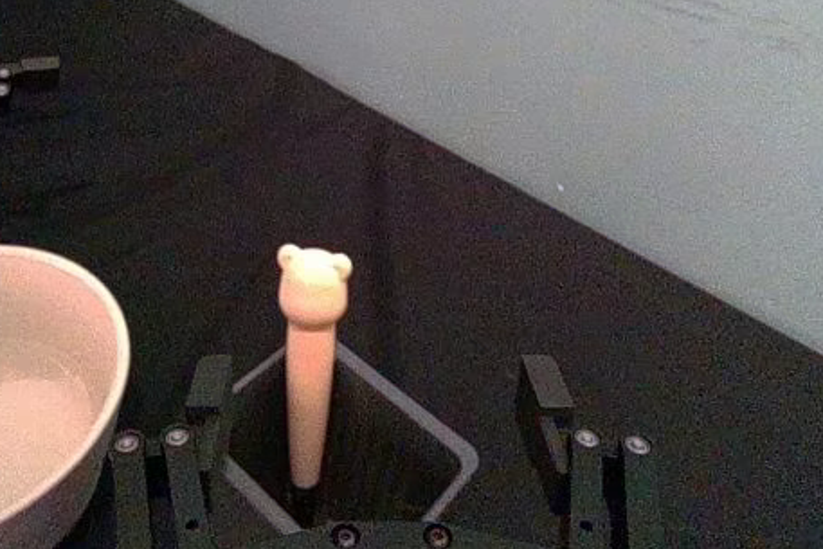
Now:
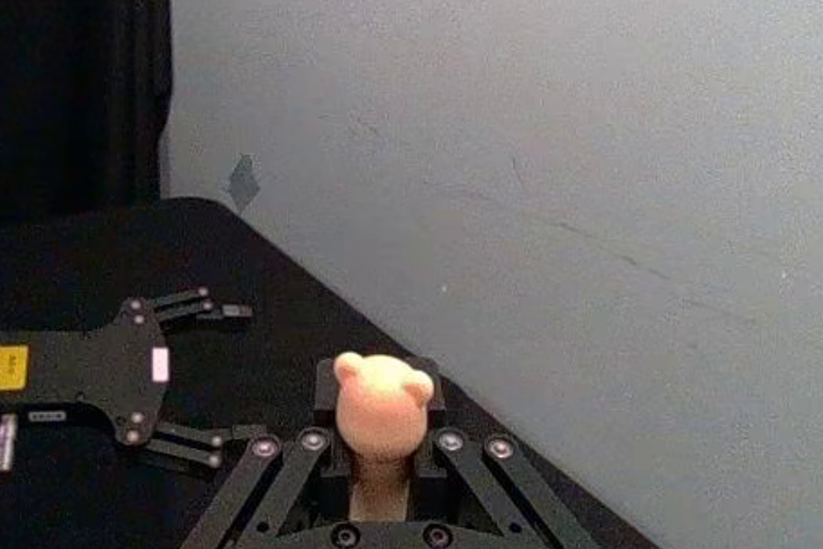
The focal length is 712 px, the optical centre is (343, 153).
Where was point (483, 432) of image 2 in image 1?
[317, 93]
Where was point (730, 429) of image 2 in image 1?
[529, 36]
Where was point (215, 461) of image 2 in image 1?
[2, 89]
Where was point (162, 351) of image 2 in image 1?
out of view
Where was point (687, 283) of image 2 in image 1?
out of view
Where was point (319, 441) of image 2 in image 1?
on the gripper
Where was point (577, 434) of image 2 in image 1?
[402, 79]
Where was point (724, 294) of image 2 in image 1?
out of view
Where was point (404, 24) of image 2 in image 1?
out of view
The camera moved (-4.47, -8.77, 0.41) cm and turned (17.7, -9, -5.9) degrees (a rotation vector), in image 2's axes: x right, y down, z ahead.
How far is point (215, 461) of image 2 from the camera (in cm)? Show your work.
Same point in image 1: (2, 89)
Lens distortion: small
Without the rotation = (2, 89) rotated by (-17.7, 9, 5.9) degrees = (125, 281)
Shift in y = 281 − 461 = -180 px
Pixels from centre = 281 − 153 = 128 px
Depth = (focal length × move down − pixels from centre × move ahead) ÷ shift = (712 × (-8.77) − 128 × 0.41) ÷ (-180) = (-6244.24 − 52.48) ÷ (-180) = -6296.72 ÷ (-180) = 35.0 cm
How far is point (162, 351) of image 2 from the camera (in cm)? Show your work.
Same point in image 1: out of view, so can't triangulate
Depth by eye ≈ 38.9 cm
